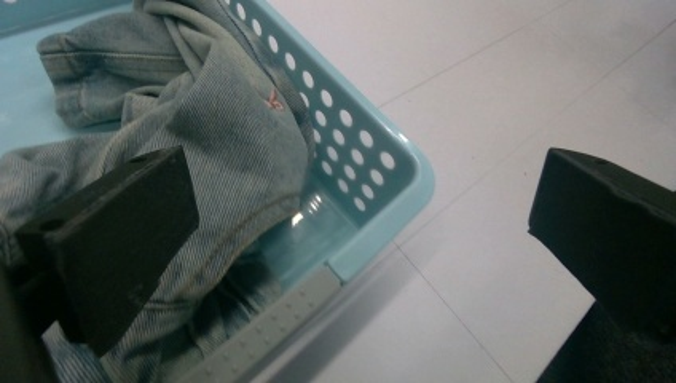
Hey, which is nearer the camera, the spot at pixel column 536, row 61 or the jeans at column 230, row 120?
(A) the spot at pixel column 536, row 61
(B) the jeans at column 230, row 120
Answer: (B) the jeans at column 230, row 120
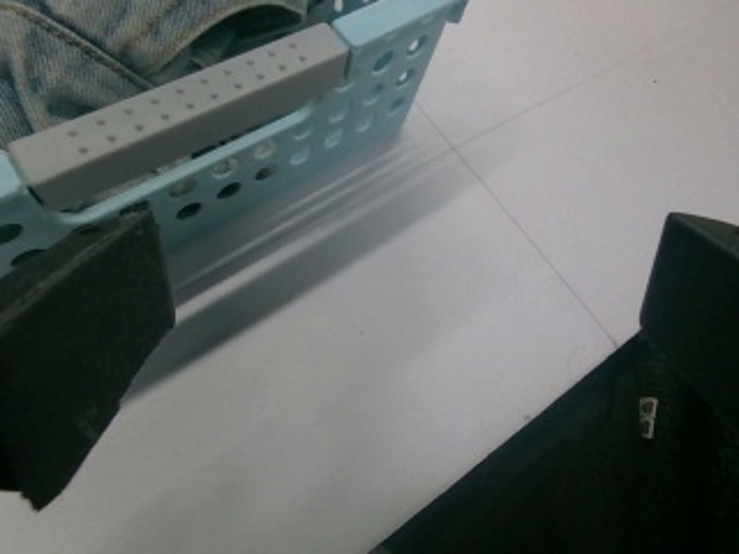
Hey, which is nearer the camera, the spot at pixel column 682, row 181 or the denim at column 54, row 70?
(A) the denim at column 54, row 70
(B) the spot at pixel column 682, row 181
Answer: (A) the denim at column 54, row 70
